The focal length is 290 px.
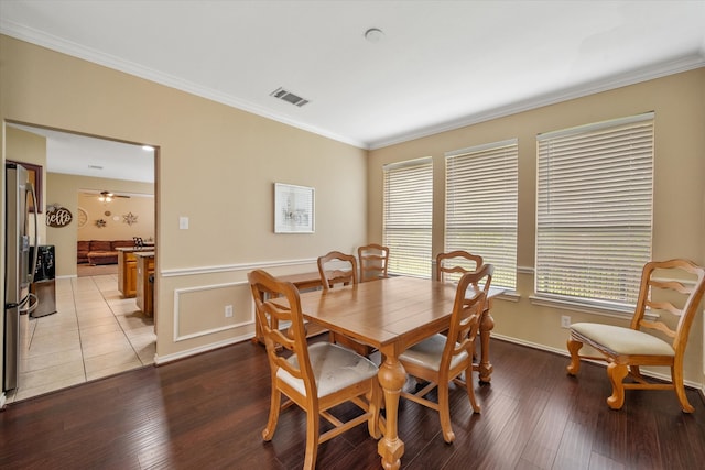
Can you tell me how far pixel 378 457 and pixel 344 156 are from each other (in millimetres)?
3671

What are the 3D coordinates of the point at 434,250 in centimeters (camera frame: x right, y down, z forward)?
(111, 21, 393)

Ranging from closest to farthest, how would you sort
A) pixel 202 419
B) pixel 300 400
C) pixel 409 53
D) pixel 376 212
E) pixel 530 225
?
pixel 300 400
pixel 202 419
pixel 409 53
pixel 530 225
pixel 376 212

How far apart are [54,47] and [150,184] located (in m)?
7.35

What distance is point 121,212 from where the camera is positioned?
9.78 meters

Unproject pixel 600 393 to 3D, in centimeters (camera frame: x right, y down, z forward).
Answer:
(190, 121, 221)

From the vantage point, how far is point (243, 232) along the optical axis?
3238mm

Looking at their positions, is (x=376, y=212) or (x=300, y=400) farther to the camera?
(x=376, y=212)

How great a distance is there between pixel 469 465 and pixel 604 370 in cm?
191

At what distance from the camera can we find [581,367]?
2660 mm

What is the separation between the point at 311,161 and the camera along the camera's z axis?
3.89m

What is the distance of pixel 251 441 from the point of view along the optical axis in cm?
171

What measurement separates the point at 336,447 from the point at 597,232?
2912 mm

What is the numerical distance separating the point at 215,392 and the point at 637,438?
2.81 meters

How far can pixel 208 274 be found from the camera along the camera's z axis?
2965 mm

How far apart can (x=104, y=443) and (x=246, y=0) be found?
278 cm

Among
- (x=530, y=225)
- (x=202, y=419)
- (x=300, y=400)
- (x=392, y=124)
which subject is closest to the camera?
(x=300, y=400)

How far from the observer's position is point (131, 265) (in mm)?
5125

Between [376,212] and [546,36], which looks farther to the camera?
[376,212]

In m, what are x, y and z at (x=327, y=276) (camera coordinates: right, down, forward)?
(-0.24, 0.40, 2.80)

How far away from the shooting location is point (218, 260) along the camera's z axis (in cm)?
304

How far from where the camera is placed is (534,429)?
1.82 m

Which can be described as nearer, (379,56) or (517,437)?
(517,437)
